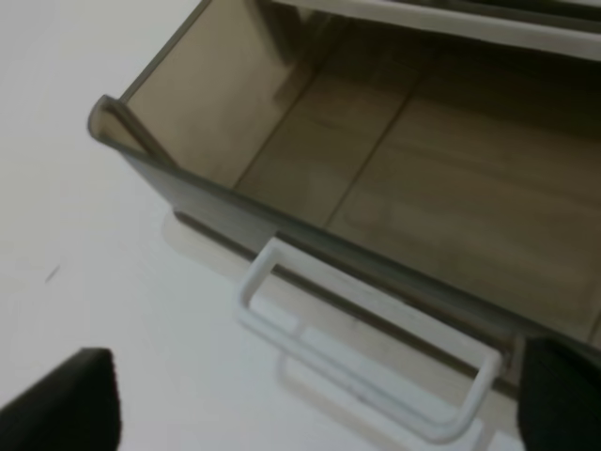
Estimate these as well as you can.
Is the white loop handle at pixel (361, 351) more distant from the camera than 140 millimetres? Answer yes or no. yes
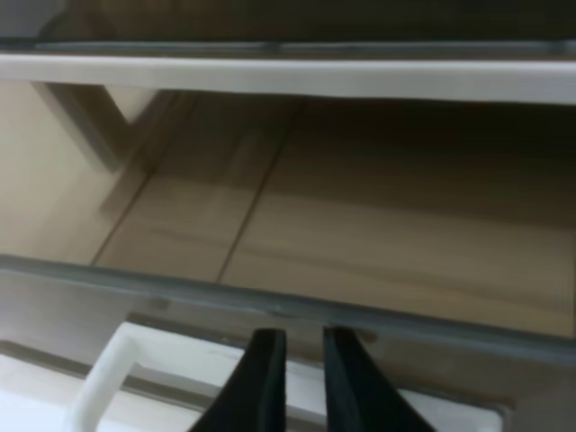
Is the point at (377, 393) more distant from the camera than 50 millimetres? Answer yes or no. yes
